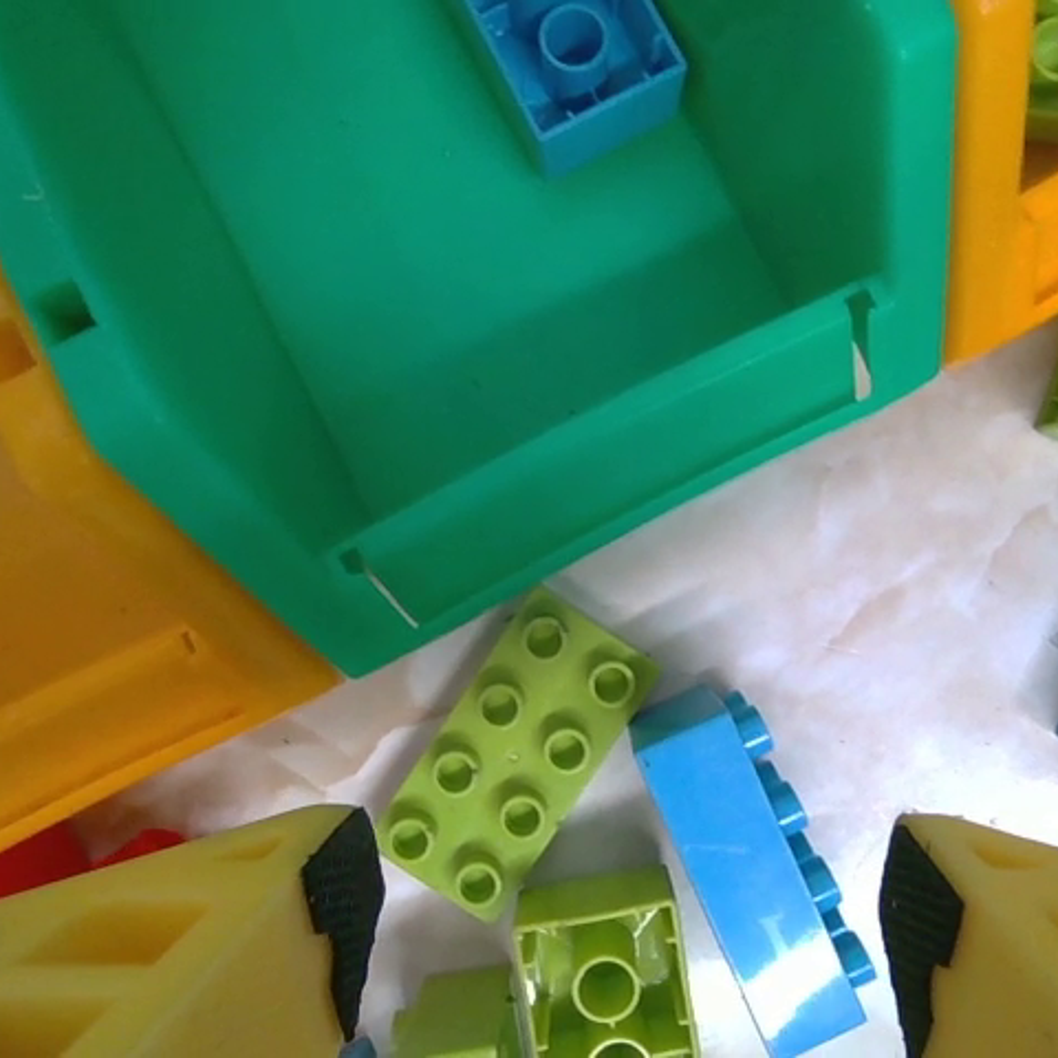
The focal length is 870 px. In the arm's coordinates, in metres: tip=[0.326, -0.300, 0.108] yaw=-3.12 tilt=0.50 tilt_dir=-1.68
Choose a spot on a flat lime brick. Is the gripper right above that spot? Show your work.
Flat lime brick: pixel (510, 750)
Going straight down, the gripper lands at: (598, 720)
Gap right in the image ≈ -0.018 m
Gap up in the image ≈ -0.007 m
Image right, in the arm's axes = (cos(yaw), sin(yaw)) = (cos(-3.12), sin(-3.12)) = (-1.000, -0.022)
Image up, in the arm's axes = (-sin(yaw), cos(yaw)) = (0.022, -1.000)
Move = gap right * image right + gap up * image up = -0.018 * (-1.000, -0.022) + (-0.007) * (0.022, -1.000) = (0.018, 0.007) m
New position = tip + move = (0.326, -0.300) + (0.018, 0.007) = (0.344, -0.293) m
Distance to move = sqrt(0.018^2 + 0.007^2) = 0.019 m
Lined up (within 0.02 m)? 0.019 < 0.02, so yes
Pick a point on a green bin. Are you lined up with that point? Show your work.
Green bin: pixel (483, 331)
Going straight down, the gripper lands at: (598, 720)
Gap right in the image ≈ -0.025 m
Gap up in the image ≈ 0.081 m
Image right, in the arm's axes = (cos(yaw), sin(yaw)) = (cos(-3.12), sin(-3.12)) = (-1.000, -0.022)
Image up, in the arm's axes = (-sin(yaw), cos(yaw)) = (0.022, -1.000)
Move = gap right * image right + gap up * image up = -0.025 * (-1.000, -0.022) + 0.081 * (0.022, -1.000) = (0.027, -0.080) m
New position = tip + move = (0.326, -0.300) + (0.027, -0.080) = (0.353, -0.380) m
Distance to move = sqrt(0.027^2 + (-0.080)^2) = 0.084 m
Lined up (within 0.02 m)? 0.084 >= 0.02, so no
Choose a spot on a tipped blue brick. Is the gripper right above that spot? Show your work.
Tipped blue brick: pixel (748, 882)
Going straight down, the gripper lands at: (598, 720)
Gap right in the image ≈ 0.026 m
Gap up in the image ≈ -0.027 m
Image right, in the arm's axes = (cos(yaw), sin(yaw)) = (cos(-3.12), sin(-3.12)) = (-1.000, -0.022)
Image up, in the arm's axes = (-sin(yaw), cos(yaw)) = (0.022, -1.000)
Move = gap right * image right + gap up * image up = 0.026 * (-1.000, -0.022) + (-0.027) * (0.022, -1.000) = (-0.027, 0.026) m
New position = tip + move = (0.326, -0.300) + (-0.027, 0.026) = (0.299, -0.274) m
Distance to move = sqrt((-0.027)^2 + 0.026^2) = 0.037 m
Lined up (within 0.02 m)? 0.037 >= 0.02, so no
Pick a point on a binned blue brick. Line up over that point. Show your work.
Binned blue brick: pixel (576, 56)
Going straight down, the gripper lands at: (598, 720)
Gap right in the image ≈ -0.006 m
Gap up in the image ≈ 0.132 m
Image right, in the arm's axes = (cos(yaw), sin(yaw)) = (cos(-3.12), sin(-3.12)) = (-1.000, -0.022)
Image up, in the arm's axes = (-sin(yaw), cos(yaw)) = (0.022, -1.000)
Move = gap right * image right + gap up * image up = -0.006 * (-1.000, -0.022) + 0.132 * (0.022, -1.000) = (0.009, -0.132) m
New position = tip + move = (0.326, -0.300) + (0.009, -0.132) = (0.335, -0.432) m
Distance to move = sqrt(0.009^2 + (-0.132)^2) = 0.132 m
Lined up before moving (within 0.02 m)? 0.132 >= 0.02, so no
